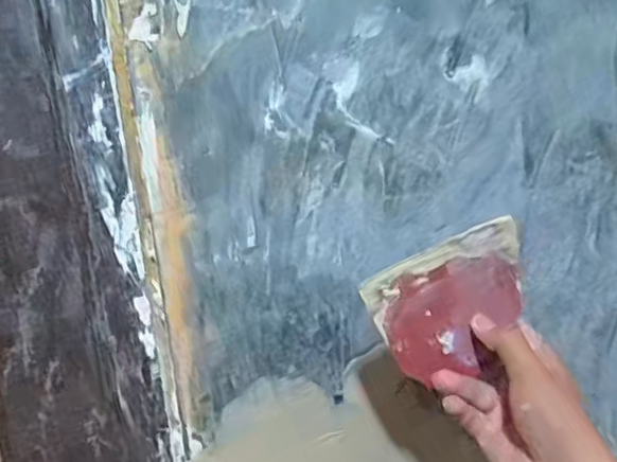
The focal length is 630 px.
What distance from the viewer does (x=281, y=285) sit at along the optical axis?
0.46m

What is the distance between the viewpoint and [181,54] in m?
0.39

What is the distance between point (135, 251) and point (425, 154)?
0.22m

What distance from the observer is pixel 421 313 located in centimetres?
43.1

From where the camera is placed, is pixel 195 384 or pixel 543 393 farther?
pixel 195 384

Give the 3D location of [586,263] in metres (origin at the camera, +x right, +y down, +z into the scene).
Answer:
(0.237, 0.028, 0.537)

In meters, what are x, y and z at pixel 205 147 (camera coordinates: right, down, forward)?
(-0.068, -0.055, 0.415)

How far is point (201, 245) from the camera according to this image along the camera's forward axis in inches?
16.88

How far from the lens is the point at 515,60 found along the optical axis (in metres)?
0.47

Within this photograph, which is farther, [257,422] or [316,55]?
[257,422]

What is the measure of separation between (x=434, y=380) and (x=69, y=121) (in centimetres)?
29.0

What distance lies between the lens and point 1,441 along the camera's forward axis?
0.44 metres

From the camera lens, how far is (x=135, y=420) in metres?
0.45

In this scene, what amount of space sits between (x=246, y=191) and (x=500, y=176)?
201mm

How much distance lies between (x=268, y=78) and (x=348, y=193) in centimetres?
9.9

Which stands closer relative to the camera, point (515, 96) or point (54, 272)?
point (54, 272)

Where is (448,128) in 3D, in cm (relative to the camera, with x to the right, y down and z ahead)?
(10.4, -7.6, 46.6)

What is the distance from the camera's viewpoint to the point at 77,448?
44.8 cm

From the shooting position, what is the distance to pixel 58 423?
43.9cm

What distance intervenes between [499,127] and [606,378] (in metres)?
0.27

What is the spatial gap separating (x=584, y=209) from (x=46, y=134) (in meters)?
0.41
